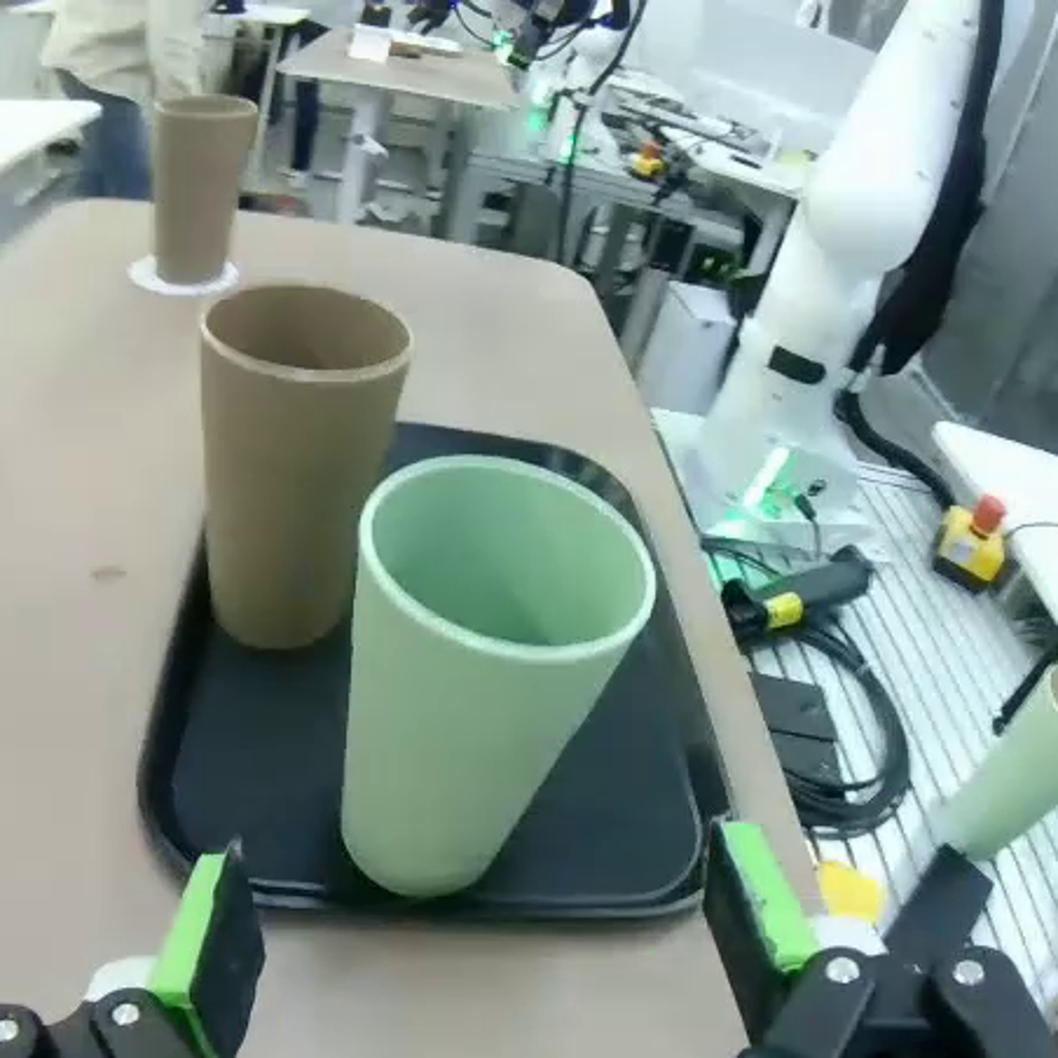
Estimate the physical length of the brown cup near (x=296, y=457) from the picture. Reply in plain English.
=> Approximately 16.5 centimeters.
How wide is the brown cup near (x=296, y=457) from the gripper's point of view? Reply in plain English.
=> Somewhere near 7.2 centimeters.
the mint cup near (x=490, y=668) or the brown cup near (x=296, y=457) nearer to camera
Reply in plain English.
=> That's the mint cup.
